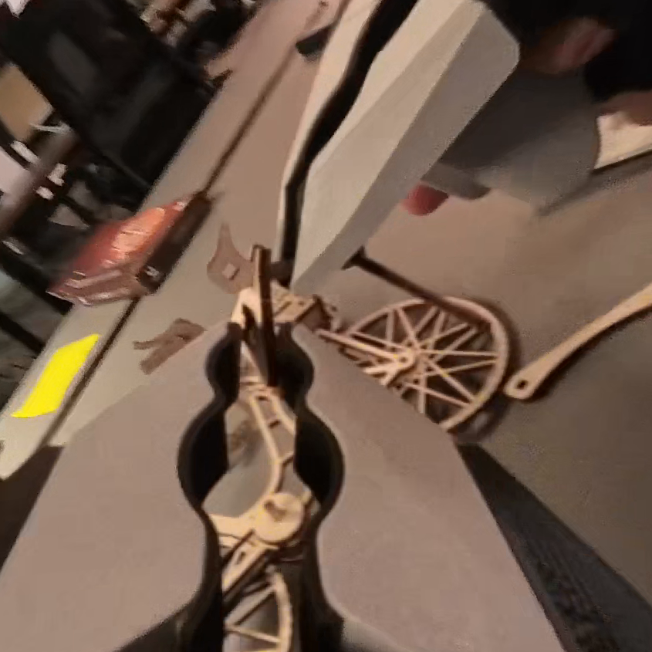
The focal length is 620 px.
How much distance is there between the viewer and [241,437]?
0.259m

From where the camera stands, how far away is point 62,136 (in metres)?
2.316

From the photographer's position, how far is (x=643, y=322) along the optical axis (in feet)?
0.592

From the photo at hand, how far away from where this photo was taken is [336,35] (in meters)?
0.170

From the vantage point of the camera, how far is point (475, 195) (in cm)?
18.7

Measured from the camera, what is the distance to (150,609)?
2.59 inches

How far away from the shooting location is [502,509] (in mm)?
85

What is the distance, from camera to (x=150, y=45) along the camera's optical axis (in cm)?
220.4

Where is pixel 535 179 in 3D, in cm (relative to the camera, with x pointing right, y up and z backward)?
(4.7, 3.2, -15.3)

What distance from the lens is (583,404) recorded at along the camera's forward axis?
17.5cm
